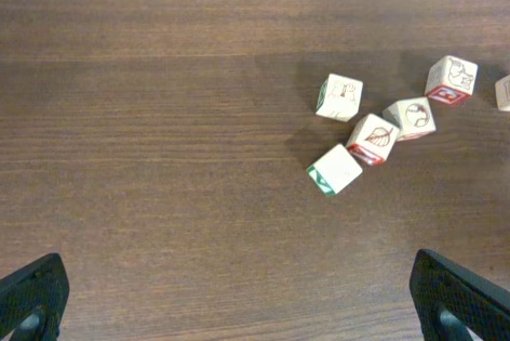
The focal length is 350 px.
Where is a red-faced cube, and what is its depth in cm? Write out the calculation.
Position in the image: (374, 135)
Opposite edges: (354, 130), (391, 149)
Apparent size = √((391 − 354)² + (149 − 130)²) = 42 px
Actual size ≈ 3.4 cm
Distance from the camera = focal length × actual size ÷ apparent size = 350 × 3.4 ÷ 42 = 28.3 cm
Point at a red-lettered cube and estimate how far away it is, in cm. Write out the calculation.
Position in the image: (451, 81)
Opposite edges: (445, 103), (457, 57)
Apparent size = √((457 − 445)² + (103 − 57)²) = 48 px
Actual size ≈ 4.3 cm
Distance from the camera = focal length × actual size ÷ apparent size = 350 × 4.3 ÷ 48 = 31.4 cm
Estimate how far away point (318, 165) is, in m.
0.290
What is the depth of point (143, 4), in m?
0.352
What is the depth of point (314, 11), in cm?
35.9
